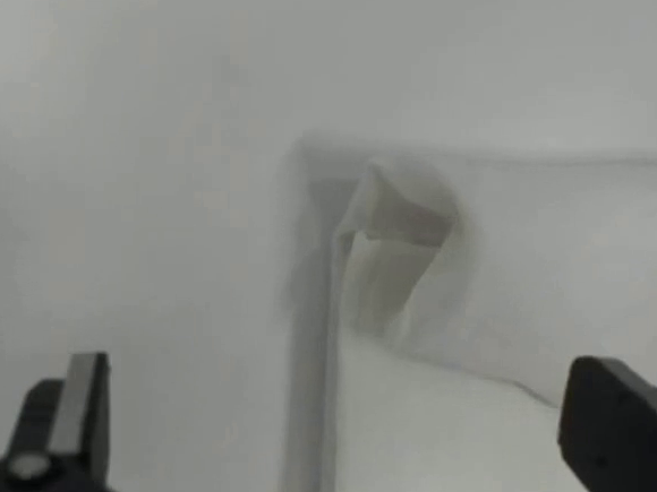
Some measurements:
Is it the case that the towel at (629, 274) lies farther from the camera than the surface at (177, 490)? Yep
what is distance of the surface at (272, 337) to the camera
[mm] ~258 millimetres
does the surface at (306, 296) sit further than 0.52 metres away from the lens Nope
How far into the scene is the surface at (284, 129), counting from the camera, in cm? ~25.9 centimetres
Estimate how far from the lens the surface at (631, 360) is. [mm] ~315 millimetres
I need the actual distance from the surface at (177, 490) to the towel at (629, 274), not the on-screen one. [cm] ~17.4 centimetres
